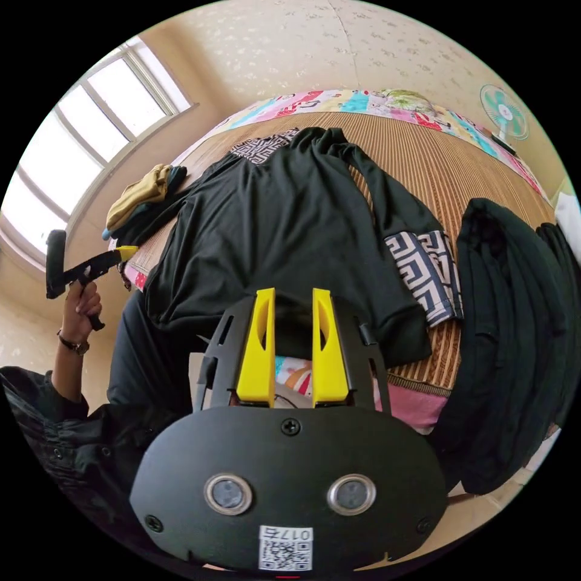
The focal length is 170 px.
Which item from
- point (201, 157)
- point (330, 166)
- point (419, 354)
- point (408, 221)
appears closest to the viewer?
point (419, 354)

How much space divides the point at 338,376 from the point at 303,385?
0.124 m

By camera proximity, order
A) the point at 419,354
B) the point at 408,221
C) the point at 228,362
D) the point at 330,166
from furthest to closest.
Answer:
the point at 330,166, the point at 408,221, the point at 419,354, the point at 228,362

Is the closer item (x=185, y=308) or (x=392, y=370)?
(x=392, y=370)

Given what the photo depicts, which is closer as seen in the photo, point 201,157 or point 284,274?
point 284,274

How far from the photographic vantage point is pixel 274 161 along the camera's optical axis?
300 mm

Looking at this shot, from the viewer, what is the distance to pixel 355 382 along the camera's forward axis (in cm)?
6.2

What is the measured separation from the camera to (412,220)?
172 millimetres

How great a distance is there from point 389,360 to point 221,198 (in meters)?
0.398

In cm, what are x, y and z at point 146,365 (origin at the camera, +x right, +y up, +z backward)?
(-31.4, -15.1, -27.3)

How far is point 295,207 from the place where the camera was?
0.239 meters

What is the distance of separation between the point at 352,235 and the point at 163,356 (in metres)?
0.447

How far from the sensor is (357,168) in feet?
0.800

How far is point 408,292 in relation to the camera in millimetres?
142

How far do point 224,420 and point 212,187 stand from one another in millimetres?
461

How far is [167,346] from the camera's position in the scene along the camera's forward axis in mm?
331

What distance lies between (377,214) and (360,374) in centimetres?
21.4

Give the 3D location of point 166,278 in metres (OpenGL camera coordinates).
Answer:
(-0.229, 0.034, -0.265)

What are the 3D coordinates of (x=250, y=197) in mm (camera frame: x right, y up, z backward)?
(-71, 179, -270)

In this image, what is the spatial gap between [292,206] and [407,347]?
0.795 ft

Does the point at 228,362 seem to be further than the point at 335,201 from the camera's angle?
No

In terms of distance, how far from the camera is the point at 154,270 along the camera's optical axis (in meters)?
0.284

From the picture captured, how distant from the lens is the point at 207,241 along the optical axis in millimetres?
268
